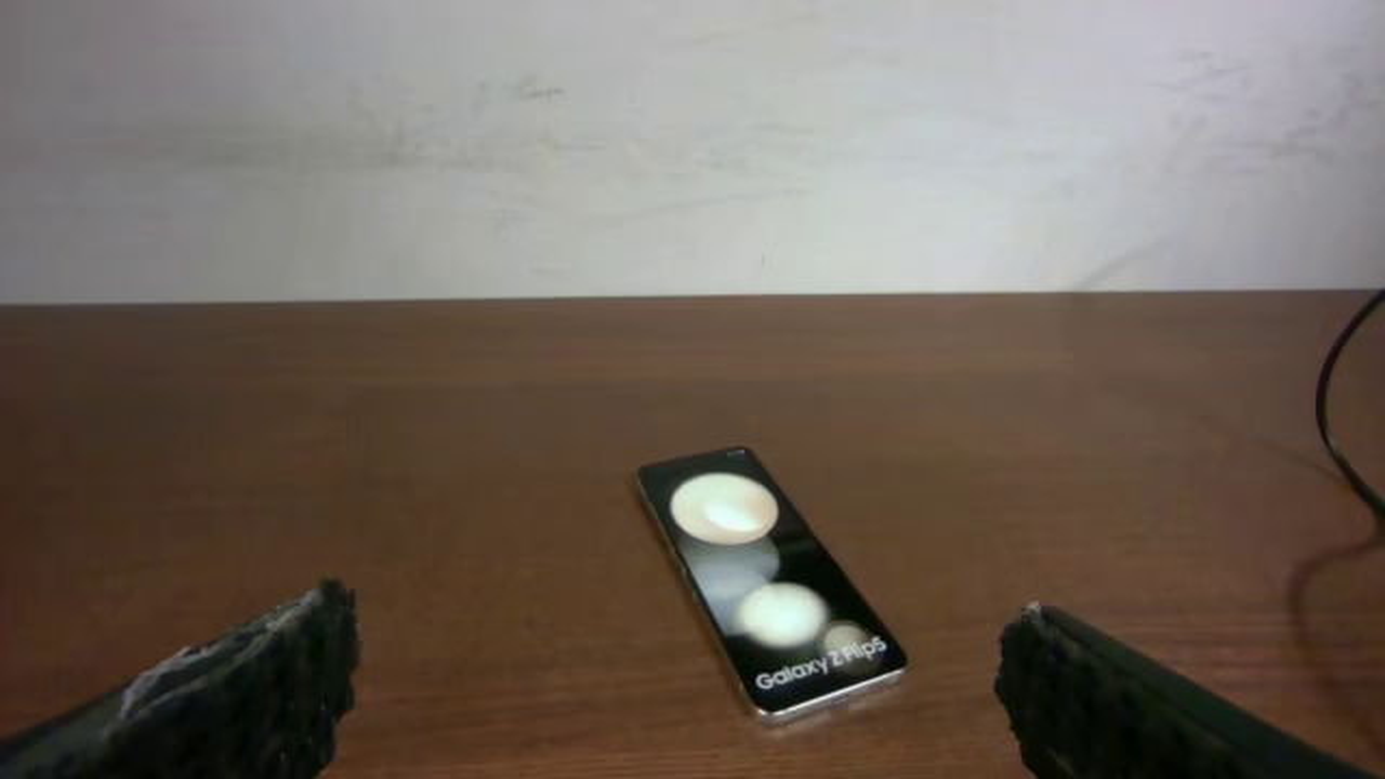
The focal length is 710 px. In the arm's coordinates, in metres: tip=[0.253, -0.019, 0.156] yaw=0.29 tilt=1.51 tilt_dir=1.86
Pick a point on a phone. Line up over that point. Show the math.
Phone: at (810, 648)
Spot straight below the gripper: below the picture
Gap right in the picture: about 0.052 m
Gap up in the picture: about 0.139 m
Picture right, in the arm's axes = (cos(yaw), sin(yaw)) = (cos(0.29), sin(0.29)) = (0.958, 0.286)
Picture up, in the arm's axes = (-sin(yaw), cos(yaw)) = (-0.286, 0.958)
Move = gap right * picture right + gap up * picture up = 0.052 * (0.958, 0.286) + 0.139 * (-0.286, 0.958) = (0.010, 0.148) m
New position = tip + move = (0.253, -0.019) + (0.010, 0.148) = (0.263, 0.129) m
Distance to move = sqrt(0.010^2 + 0.148^2) = 0.148 m
Lined up before moving (within 0.02 m)? 0.148 >= 0.02, so no
